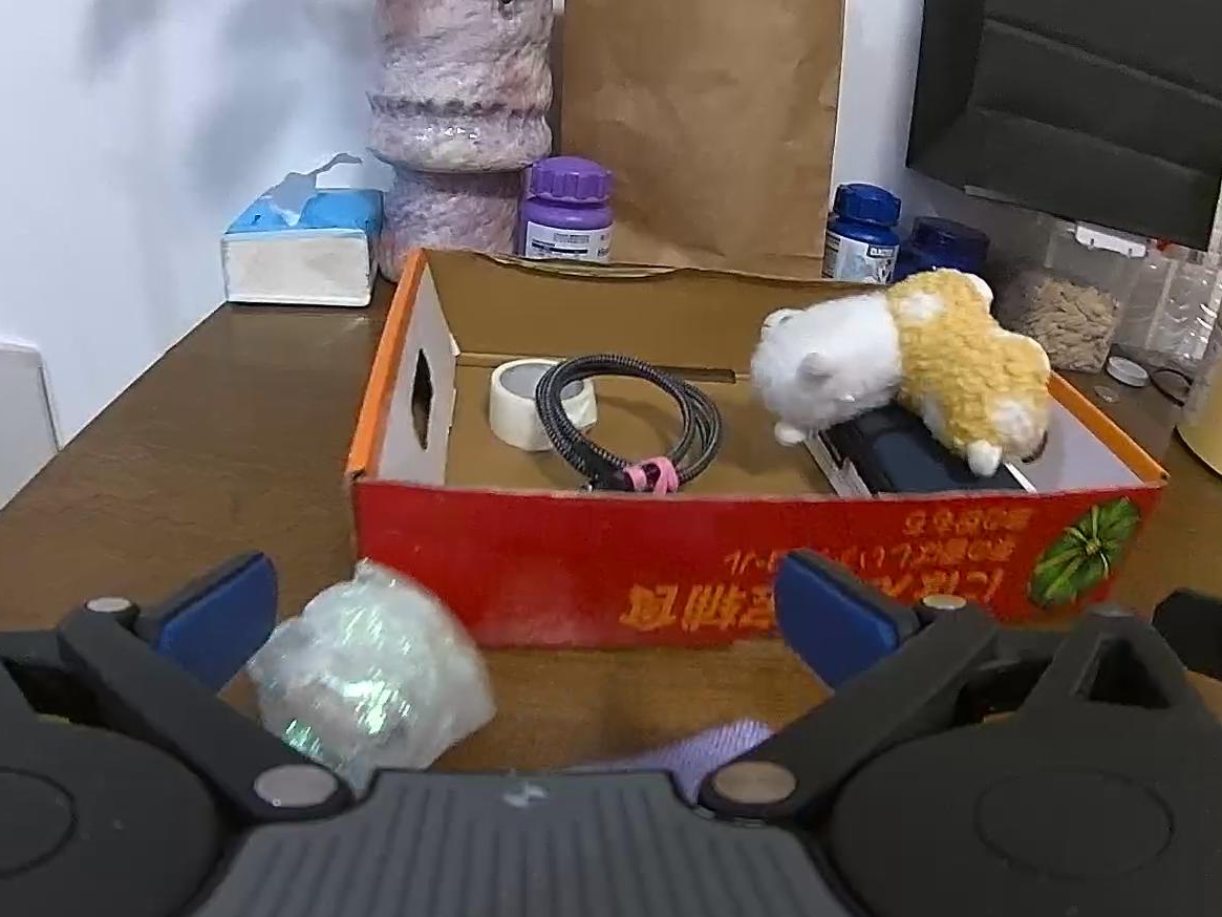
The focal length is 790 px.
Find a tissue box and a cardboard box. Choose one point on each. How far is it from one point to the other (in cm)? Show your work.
Tissue box: at (314, 253), depth ≈ 51.4 cm
Cardboard box: at (535, 561), depth ≈ 24.0 cm
Offset across the image ≈ 20.1 cm
Depth offset = 51.4 - 24.0 = 27.4 cm
Distance = sqrt(offset across the image^2 + depth offset^2) = sqrt(20.1^2 + 27.4^2) = 34.0 cm
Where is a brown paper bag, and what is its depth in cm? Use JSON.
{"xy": [699, 59], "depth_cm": 51.3}
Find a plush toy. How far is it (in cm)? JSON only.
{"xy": [926, 343], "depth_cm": 30.0}
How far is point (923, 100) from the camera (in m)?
0.545
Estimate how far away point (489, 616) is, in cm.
25.2
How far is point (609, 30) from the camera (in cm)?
52.7
